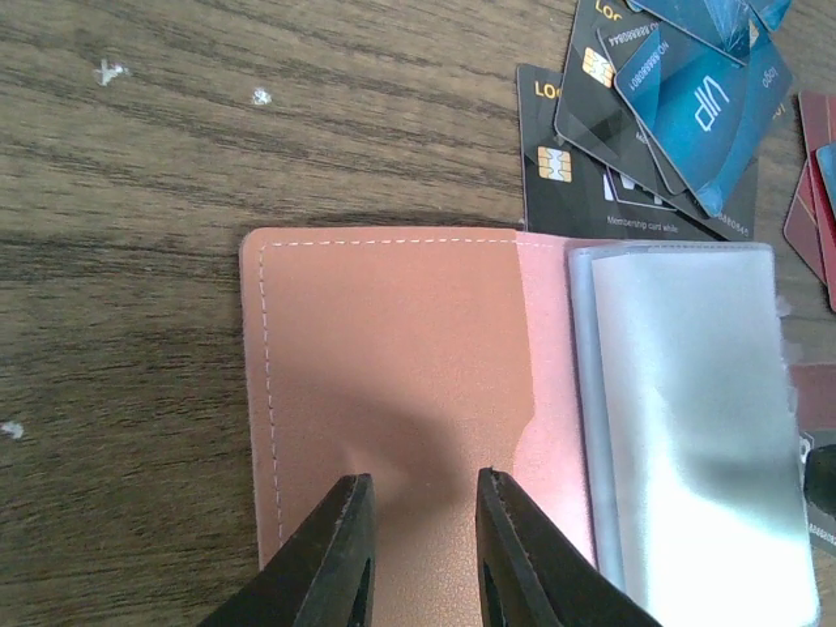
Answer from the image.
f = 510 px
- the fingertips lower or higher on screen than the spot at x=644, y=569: higher
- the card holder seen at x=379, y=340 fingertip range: 0.032 metres
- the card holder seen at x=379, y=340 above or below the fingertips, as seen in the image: above
